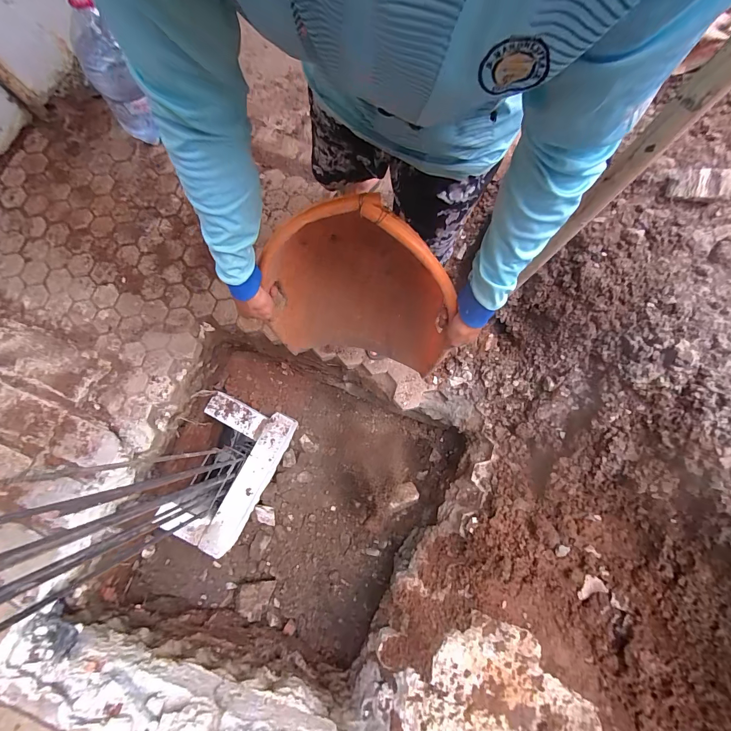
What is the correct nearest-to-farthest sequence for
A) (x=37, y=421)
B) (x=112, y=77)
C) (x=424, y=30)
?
(x=424, y=30) → (x=37, y=421) → (x=112, y=77)

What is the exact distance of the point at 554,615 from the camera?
1.009 metres

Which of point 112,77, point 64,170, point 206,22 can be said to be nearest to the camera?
point 206,22

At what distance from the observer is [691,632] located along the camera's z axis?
90.3cm

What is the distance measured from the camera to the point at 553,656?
97.7 cm

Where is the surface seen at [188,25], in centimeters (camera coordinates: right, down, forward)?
(-13.1, -25.2, 25.5)

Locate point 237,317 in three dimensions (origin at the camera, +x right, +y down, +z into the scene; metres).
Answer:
(-0.476, -0.180, 1.279)

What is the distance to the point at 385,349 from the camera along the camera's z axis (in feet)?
2.751

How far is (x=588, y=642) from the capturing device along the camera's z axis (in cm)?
97.1

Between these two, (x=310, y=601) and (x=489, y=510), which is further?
(x=310, y=601)

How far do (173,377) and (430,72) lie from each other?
4.132ft

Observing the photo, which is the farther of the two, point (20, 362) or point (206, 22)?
point (20, 362)

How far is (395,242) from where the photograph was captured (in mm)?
642

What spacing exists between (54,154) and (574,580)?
7.980 feet

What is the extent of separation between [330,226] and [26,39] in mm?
1679

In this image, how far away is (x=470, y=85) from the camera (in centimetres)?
25.7

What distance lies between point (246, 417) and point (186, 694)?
2.765 feet

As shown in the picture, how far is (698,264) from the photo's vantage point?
3.204 feet

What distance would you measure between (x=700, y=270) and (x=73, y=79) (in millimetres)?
2402

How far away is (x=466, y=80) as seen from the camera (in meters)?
0.252

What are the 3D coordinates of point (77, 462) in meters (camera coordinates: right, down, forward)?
(-0.888, 0.298, 1.064)

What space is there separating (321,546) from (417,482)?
48.5cm

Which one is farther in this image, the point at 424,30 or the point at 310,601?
the point at 310,601
